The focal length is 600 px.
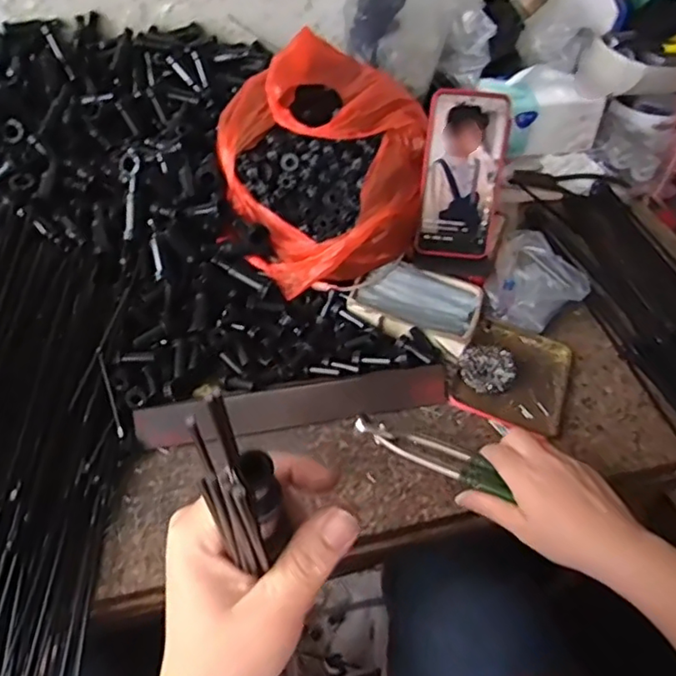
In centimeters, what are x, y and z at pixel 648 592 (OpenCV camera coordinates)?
(19.8, 16.2, 41.0)

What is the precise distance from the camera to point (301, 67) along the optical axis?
2.068ft

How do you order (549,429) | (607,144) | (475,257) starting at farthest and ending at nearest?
(607,144), (475,257), (549,429)

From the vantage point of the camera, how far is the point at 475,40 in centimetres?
79.0

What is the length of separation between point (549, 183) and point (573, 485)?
0.502 metres

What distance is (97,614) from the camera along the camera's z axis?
17.62 inches

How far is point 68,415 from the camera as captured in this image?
497 mm

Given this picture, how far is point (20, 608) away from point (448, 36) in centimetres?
78.8

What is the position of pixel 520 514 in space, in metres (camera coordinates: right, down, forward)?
(0.133, 0.129, 0.461)

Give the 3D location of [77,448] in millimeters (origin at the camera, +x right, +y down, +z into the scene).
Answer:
(-216, 91, 490)

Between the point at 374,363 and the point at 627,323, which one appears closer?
the point at 374,363

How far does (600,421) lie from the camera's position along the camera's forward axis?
0.601 meters

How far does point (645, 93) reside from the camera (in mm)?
842

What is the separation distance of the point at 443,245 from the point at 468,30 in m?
0.351

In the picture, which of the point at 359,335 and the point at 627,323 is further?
the point at 627,323

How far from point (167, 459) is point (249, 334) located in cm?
14.4

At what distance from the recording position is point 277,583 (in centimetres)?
24.0

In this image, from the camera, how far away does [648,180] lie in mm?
843

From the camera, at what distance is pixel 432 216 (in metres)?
0.624

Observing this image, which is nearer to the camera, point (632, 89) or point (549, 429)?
point (549, 429)

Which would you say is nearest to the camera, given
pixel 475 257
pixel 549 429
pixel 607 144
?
pixel 549 429

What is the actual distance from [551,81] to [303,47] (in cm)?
33.8

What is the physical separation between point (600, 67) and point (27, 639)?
0.914 metres
